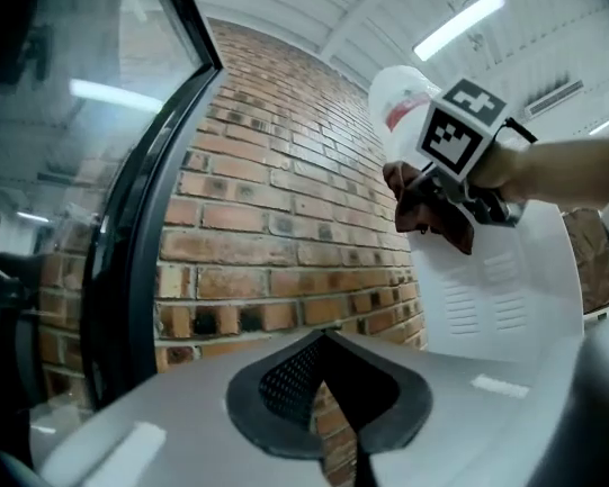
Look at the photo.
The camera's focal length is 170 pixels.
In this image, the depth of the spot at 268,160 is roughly 394 mm.
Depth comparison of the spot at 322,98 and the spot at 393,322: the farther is the spot at 322,98.
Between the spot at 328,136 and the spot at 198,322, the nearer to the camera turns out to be the spot at 198,322.
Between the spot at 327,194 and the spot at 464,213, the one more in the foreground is the spot at 464,213.
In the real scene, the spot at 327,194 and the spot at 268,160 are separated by 178 mm, point to point.
